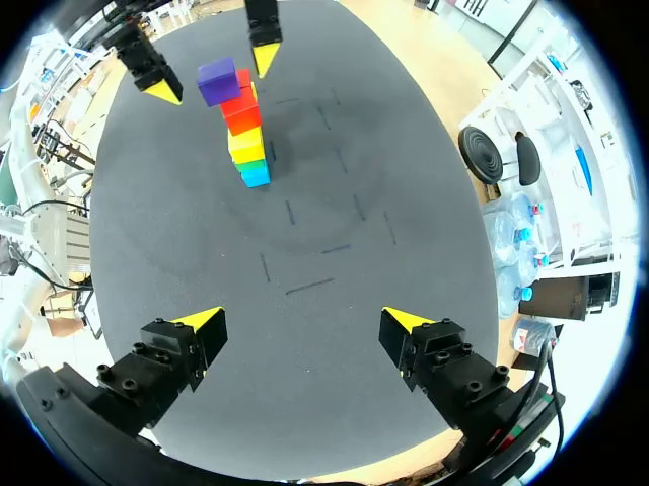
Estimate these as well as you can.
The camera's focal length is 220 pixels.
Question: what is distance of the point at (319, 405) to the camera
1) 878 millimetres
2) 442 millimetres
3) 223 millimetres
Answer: 3) 223 millimetres

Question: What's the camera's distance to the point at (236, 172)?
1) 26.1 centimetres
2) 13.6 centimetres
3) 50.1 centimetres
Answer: 1) 26.1 centimetres

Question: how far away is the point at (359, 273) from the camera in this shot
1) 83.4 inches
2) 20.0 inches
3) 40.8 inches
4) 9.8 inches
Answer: 4) 9.8 inches

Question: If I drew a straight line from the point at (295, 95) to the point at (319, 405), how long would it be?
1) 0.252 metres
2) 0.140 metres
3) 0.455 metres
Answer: 3) 0.455 metres

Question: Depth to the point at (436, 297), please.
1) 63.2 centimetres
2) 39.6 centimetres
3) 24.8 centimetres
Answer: 3) 24.8 centimetres

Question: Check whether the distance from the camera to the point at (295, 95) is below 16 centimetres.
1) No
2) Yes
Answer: 1) No

